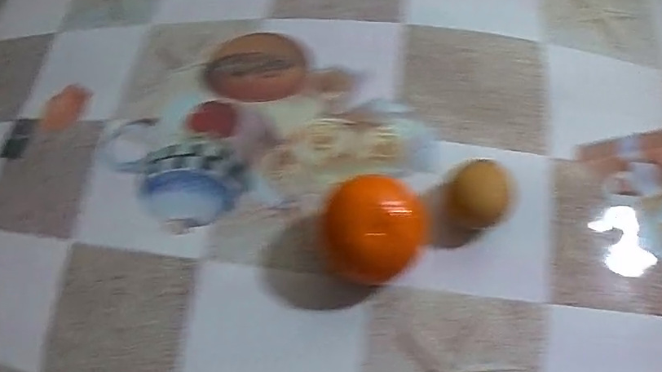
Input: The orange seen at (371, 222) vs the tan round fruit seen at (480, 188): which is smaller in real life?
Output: The tan round fruit
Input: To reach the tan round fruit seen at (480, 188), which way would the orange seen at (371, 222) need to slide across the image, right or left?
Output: Right
